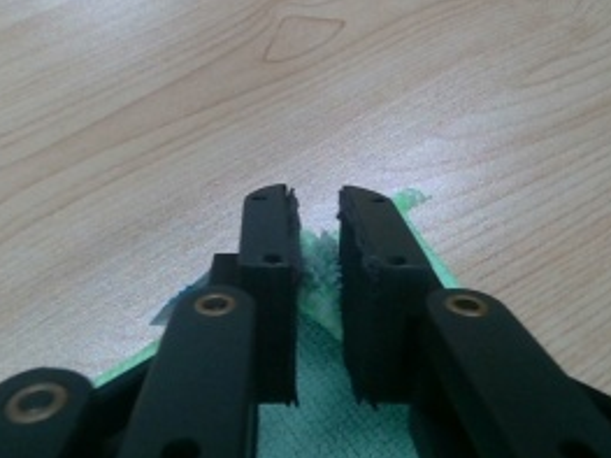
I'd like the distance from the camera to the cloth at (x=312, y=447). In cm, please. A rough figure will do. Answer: 11
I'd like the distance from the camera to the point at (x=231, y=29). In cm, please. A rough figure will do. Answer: 16
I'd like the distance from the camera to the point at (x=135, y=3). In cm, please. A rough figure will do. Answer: 16
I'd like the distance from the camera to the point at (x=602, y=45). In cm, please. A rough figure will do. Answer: 18
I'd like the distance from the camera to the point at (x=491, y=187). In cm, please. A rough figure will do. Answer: 15
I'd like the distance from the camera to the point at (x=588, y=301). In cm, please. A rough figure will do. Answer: 14
